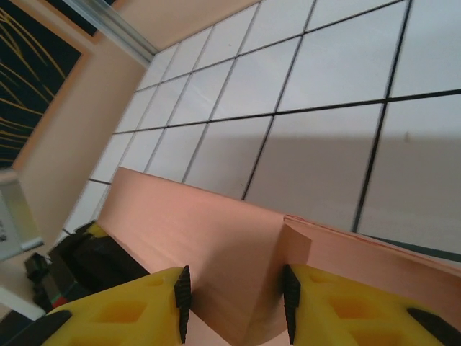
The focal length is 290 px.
1. Is the gripper's aim off the box at [216, 245] by no more than 0.89 inches? Write 1 for yes and 0 for no.
1
2. How far does the TCP still need to travel forward to reach the level of the box at [216, 245]? Give it in inches. Leave out the unit.
0.4
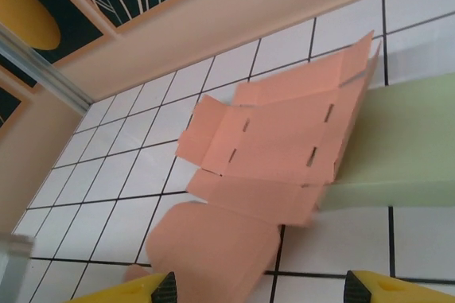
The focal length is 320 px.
3. Is the gripper's aim off the sheet at [277, 145] by no more than 1 inch? Write 1 for yes and 0 for no.
0
4. How far does the TCP still need to travel forward to reach the level of the green block at [428, 145]? Give it in inches. Leave out the unit.
6.0
